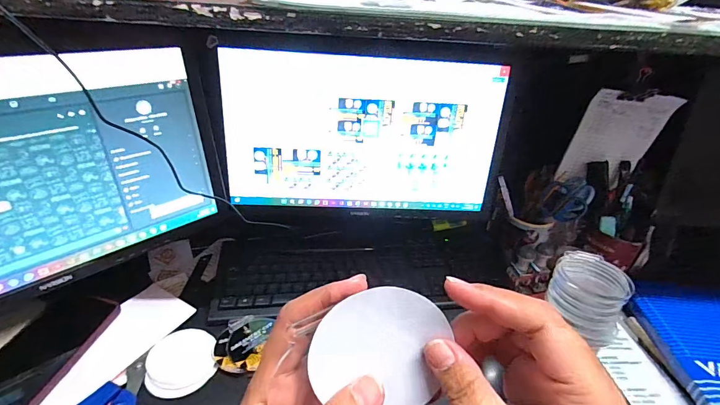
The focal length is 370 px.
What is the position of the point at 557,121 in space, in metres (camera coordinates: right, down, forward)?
(0.323, -0.133, 0.603)

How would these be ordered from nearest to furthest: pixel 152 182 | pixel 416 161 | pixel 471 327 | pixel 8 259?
pixel 471 327, pixel 8 259, pixel 152 182, pixel 416 161

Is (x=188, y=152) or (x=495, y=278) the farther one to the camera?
(x=495, y=278)

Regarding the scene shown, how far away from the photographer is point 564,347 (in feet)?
0.51

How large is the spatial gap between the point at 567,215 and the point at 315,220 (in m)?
0.42

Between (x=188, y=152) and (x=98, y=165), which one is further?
(x=188, y=152)

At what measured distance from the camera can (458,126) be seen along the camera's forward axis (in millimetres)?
570

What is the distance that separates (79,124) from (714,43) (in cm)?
61.8

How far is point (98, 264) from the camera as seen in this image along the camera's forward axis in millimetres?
458

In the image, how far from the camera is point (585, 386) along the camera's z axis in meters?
0.15

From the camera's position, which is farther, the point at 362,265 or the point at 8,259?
the point at 362,265

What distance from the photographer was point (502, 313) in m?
0.17

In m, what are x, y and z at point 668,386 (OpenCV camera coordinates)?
(0.394, 0.234, 0.469)

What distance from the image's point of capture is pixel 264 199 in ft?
1.94

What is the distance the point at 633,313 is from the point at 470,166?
324 millimetres

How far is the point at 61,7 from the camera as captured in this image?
261mm

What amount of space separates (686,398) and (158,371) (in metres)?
0.64

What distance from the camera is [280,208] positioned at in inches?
23.75

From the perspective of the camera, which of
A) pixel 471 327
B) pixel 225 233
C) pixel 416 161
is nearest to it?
pixel 471 327

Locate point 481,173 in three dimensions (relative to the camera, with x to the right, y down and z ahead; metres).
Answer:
(0.198, -0.048, 0.600)

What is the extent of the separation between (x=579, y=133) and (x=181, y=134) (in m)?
0.59

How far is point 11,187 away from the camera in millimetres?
383

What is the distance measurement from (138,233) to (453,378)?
1.504 feet
